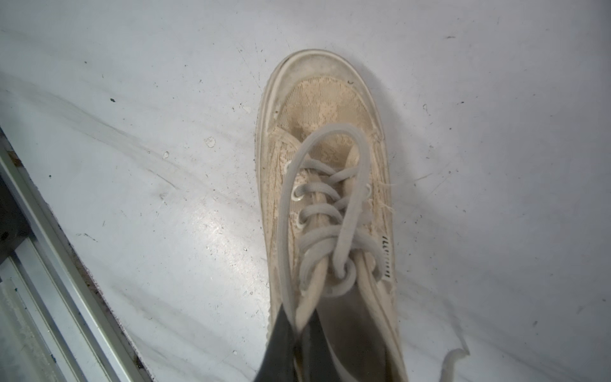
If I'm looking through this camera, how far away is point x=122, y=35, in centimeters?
roughly 22.9cm
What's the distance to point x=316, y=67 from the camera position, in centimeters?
roughly 16.3cm
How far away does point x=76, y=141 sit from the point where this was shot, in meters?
roughly 0.229m
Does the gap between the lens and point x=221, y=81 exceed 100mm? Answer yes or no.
yes
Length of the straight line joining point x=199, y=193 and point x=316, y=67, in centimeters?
roughly 14.7cm
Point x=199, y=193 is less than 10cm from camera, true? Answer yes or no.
no
